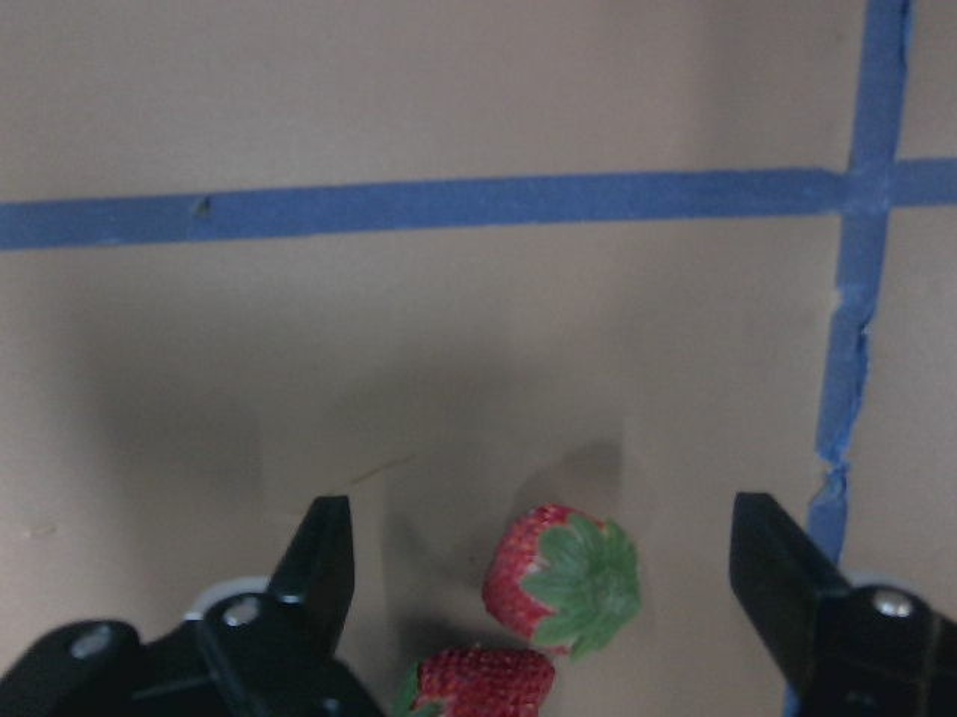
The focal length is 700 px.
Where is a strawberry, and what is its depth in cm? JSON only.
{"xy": [559, 586], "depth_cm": 13.9}
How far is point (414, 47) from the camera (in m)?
0.135
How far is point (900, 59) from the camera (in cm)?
13.7
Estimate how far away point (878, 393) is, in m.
0.158
